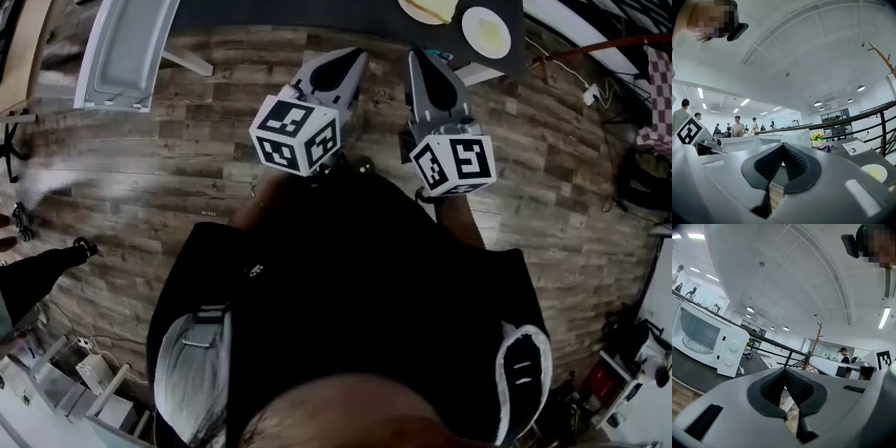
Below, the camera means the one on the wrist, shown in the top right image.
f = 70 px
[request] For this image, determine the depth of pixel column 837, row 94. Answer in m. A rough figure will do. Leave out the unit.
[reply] 4.33
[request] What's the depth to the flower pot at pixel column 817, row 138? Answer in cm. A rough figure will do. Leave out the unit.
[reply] 71
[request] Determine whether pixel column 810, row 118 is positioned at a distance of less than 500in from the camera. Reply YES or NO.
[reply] YES
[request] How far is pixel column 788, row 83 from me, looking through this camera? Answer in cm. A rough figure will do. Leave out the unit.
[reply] 341
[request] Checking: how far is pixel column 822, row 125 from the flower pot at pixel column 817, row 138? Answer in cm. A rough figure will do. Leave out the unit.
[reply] 31
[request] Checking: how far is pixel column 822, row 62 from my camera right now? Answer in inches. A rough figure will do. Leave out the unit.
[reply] 88
